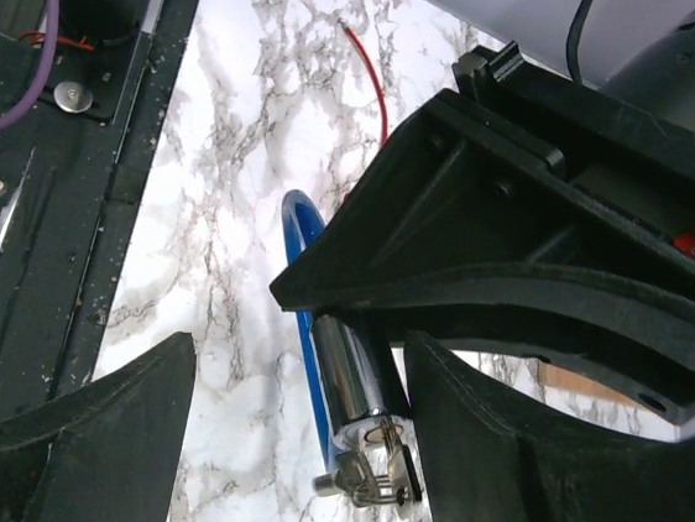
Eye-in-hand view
Q1. Please estimate the fingertips' distance from the cylinder seen at x=360, y=380. Report lengths in cm. Number only.
A1. 2.3

